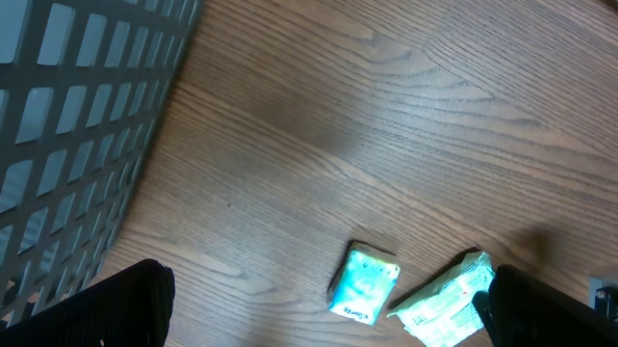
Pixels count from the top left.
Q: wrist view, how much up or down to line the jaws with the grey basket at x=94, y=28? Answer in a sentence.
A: In the wrist view, the vertical jog that puts the tool tip in line with the grey basket is 2.3 in up.
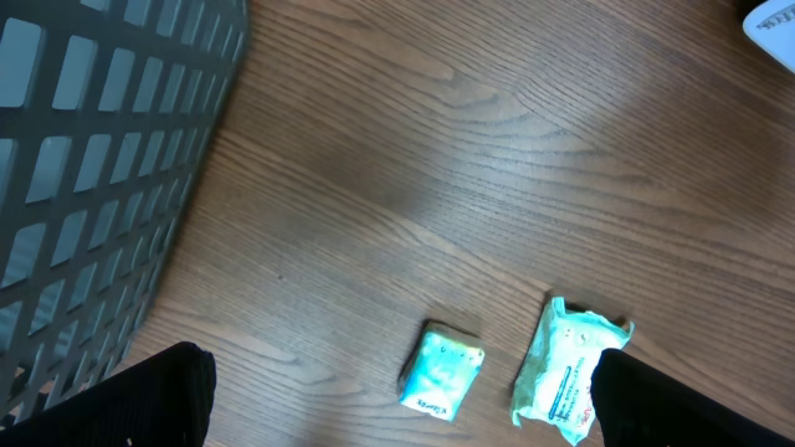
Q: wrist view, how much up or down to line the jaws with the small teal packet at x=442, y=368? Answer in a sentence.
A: In the wrist view, the vertical jog that puts the tool tip in line with the small teal packet at x=442, y=368 is 7.3 in down.
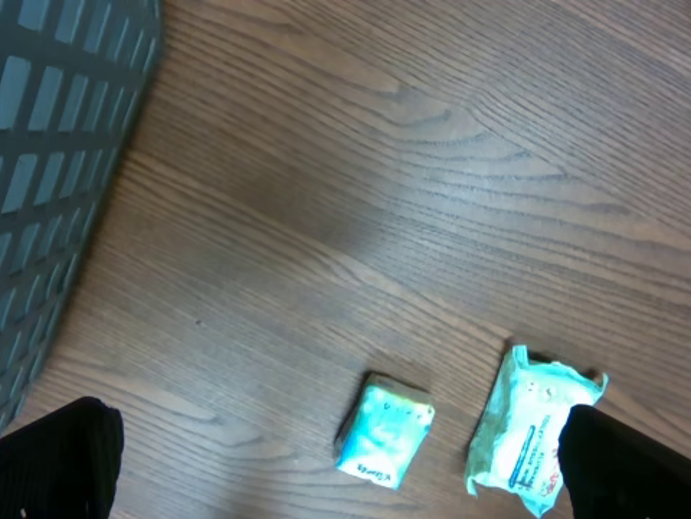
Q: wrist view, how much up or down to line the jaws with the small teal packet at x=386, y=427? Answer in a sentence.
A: In the wrist view, the vertical jog that puts the tool tip in line with the small teal packet at x=386, y=427 is 7.3 in down.
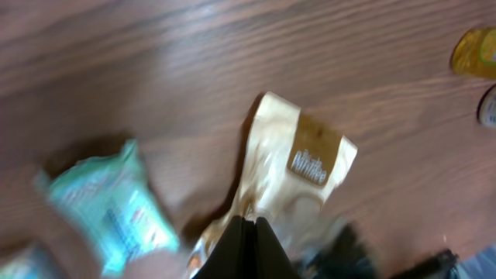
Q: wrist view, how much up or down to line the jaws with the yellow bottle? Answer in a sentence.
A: In the wrist view, the vertical jog that puts the tool tip in line with the yellow bottle is 1.3 in up.
